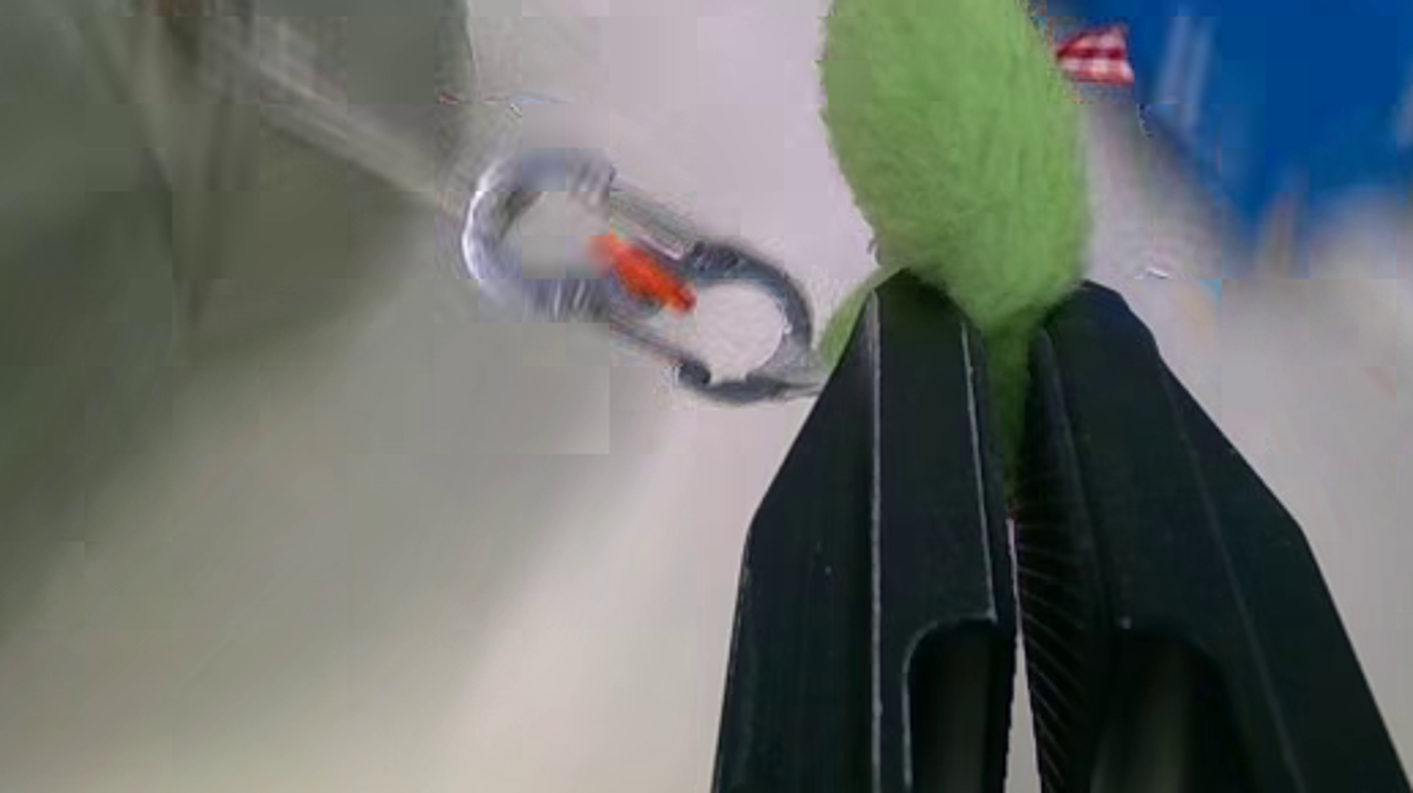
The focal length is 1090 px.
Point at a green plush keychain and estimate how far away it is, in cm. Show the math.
Position in the image: (955, 127)
Endpoints: (865, 218), (1082, 127)
Size in the image = √((1082 - 865)² + (218 - 127)²) = 235 px
Actual size ≈ 1.9 cm
Distance from the camera = focal length × actual size / size in the image = 1090 × 1.9 / 235 = 8.8 cm
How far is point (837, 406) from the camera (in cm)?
7.3
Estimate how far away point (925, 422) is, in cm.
7.1
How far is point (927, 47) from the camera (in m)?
0.085
